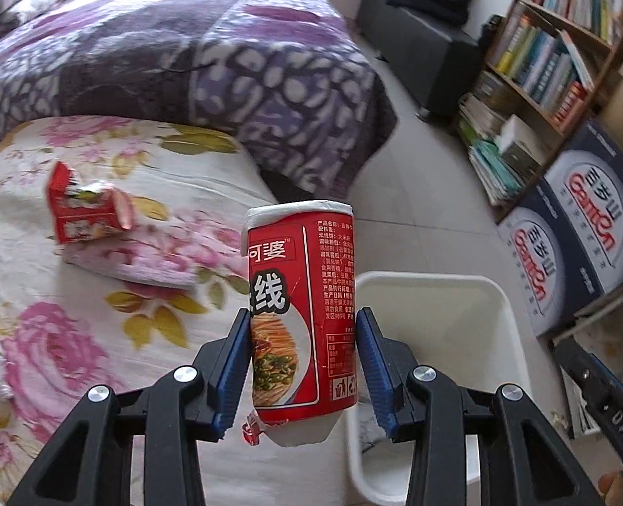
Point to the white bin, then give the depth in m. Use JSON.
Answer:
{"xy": [434, 282], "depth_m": 0.306}

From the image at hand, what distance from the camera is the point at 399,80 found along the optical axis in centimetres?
122.6

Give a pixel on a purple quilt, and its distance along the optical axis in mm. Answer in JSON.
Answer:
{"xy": [214, 57], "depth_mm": 357}

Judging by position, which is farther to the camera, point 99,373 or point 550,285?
point 550,285

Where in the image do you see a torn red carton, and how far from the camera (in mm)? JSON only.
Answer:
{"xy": [87, 209], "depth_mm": 213}

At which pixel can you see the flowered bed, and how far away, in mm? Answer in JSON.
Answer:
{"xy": [68, 311], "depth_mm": 201}

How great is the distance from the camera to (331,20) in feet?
1.84

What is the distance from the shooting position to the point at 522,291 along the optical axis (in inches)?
26.74

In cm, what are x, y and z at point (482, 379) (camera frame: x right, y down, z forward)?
(22.2, 16.7, 32.2)

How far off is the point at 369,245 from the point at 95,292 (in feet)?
1.80

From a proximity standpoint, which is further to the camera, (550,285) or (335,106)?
(550,285)

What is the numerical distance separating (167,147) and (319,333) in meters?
0.34

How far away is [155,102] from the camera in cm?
37.0

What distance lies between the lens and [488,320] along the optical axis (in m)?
0.33

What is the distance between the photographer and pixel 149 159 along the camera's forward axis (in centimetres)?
31.4

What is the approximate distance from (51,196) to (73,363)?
0.15 metres

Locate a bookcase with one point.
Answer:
(556, 43)

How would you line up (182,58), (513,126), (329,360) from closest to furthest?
(329,360)
(182,58)
(513,126)

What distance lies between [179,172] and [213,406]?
306 millimetres

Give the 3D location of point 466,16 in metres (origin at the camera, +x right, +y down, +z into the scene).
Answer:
(0.862, -1.285, 1.102)

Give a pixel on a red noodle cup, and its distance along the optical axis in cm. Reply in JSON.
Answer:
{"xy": [297, 262], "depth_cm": 11.0}

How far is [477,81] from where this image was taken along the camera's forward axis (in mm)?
849

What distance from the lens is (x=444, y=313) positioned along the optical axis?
0.35 m
